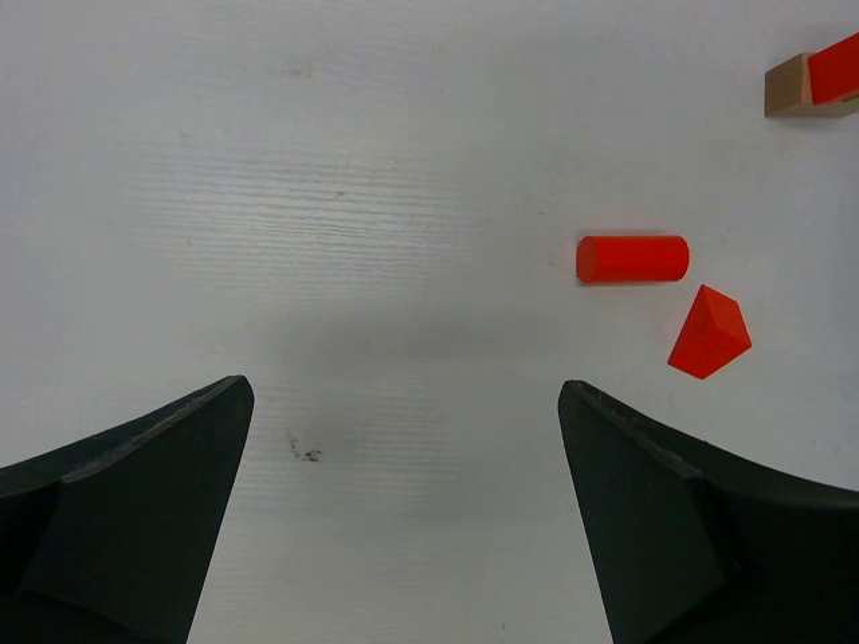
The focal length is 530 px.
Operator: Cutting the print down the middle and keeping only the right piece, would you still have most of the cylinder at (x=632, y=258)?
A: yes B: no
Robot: A: yes
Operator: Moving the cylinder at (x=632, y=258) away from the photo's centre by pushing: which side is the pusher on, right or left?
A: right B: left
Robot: B: left
